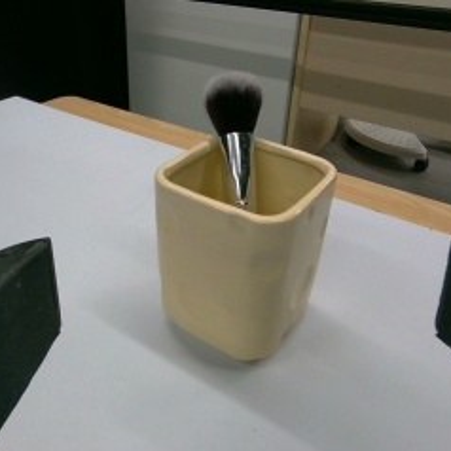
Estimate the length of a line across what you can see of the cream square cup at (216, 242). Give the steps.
Physical span ≈ 9.6 cm
Opposite edges: (157, 230), (317, 263)
Apparent span = √((317 - 157)² + (263 - 230)²) = 163 px
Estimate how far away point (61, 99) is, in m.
0.697
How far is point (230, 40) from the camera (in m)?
1.460
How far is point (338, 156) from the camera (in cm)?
181.0
